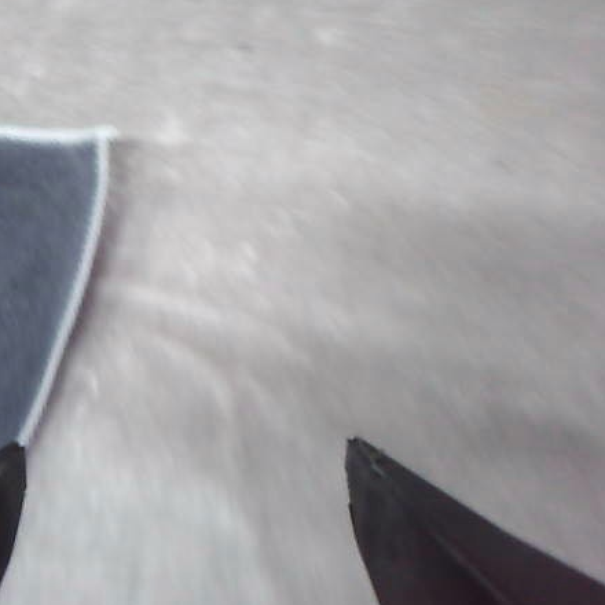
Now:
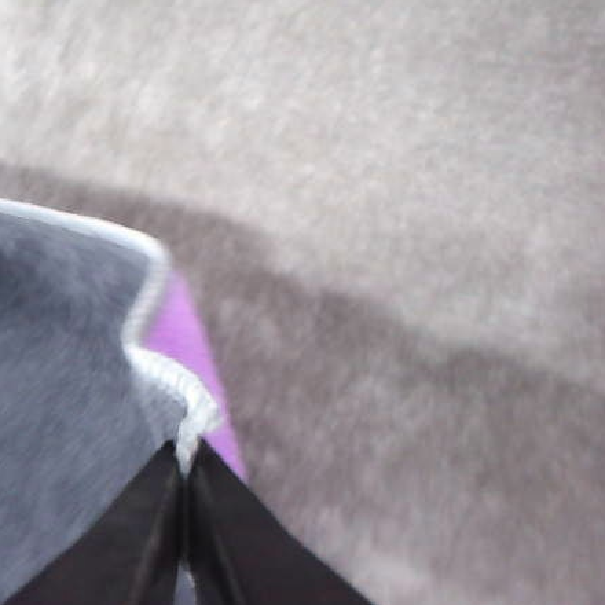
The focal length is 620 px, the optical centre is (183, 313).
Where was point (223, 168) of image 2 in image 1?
[27, 104]
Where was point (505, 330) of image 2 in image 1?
[163, 146]
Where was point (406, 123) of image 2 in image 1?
[117, 75]
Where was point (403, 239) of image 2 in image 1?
[119, 120]
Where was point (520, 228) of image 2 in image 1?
[166, 108]
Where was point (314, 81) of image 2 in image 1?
[73, 62]
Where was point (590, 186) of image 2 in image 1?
[190, 89]
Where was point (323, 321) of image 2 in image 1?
[85, 160]
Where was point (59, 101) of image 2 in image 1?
out of view
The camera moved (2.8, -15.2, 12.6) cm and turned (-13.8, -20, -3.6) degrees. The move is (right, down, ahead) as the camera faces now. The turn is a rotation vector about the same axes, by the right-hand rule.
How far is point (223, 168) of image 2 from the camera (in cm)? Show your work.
Match in image 1: (27, 104)
Lens distortion: small
Corrected for the turn = (27, 104) rotated by (13.8, 20, 3.6) degrees = (262, -78)
Disparity in y = -78 − 168 = -246 px
Pixels from centre = -78 − 313 = -391 px
Depth = (focal length × move down − pixels from centre × move ahead) / disparity = (620 × (-15.2) − (-391) × 12.6) / (-246) = (-9424 − (-4926.6)) / (-246) = -4497.4 / (-246) = 18.3 cm
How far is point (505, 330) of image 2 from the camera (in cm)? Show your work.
Match in image 1: (163, 146)
Lens distortion: small
Corrected for the turn = (163, 146) rotated by (13.8, 20, 3.6) degrees = (415, -40)
Disparity in y = -40 − 330 = -370 px
Pixels from centre = -40 − 313 = -353 px
Depth = (focal length × move down − pixels from centre × move ahead) / disparity = (620 × (-15.2) − (-353) × 12.6) / (-370) = (-9424 − (-4447.8)) / (-370) = -4976.2 / (-370) = 13.4 cm
